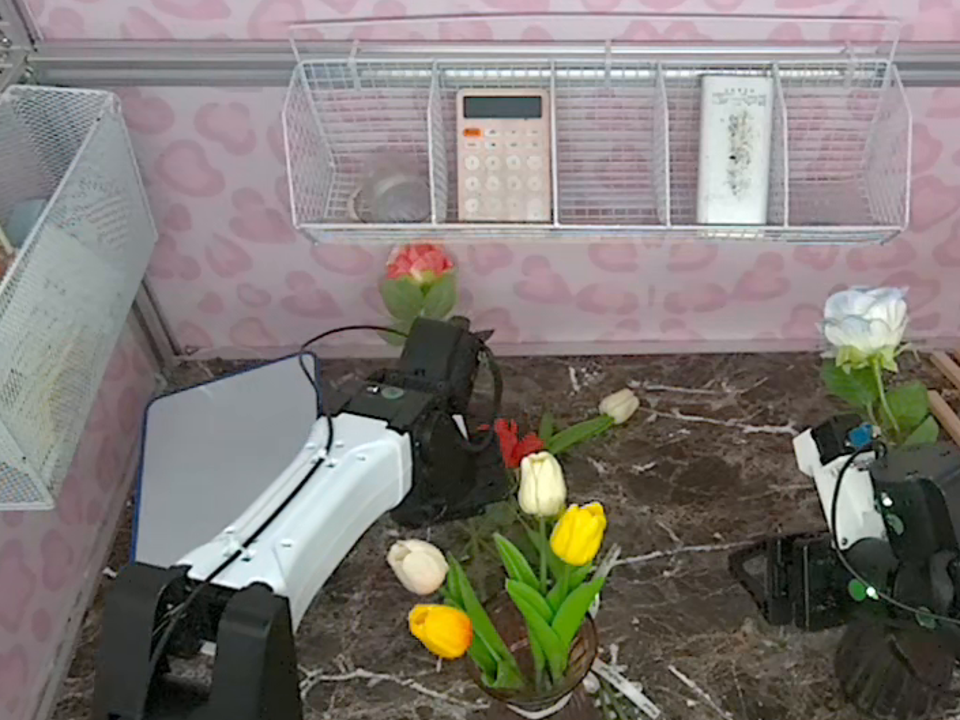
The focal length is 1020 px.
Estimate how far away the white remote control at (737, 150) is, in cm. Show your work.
Physical size ~ 13.5 cm
Opposite edges: (737, 75), (737, 226)
Size in pixels = 226 - 75 = 151 px
Depth = focal length * physical size / size in pixels = 1020 * 13.5 / 151 = 91.2 cm
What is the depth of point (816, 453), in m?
0.734
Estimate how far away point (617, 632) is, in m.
0.990
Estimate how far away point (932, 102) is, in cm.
103.3
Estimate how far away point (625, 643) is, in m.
0.986
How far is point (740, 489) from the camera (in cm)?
110.5
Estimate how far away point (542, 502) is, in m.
0.737
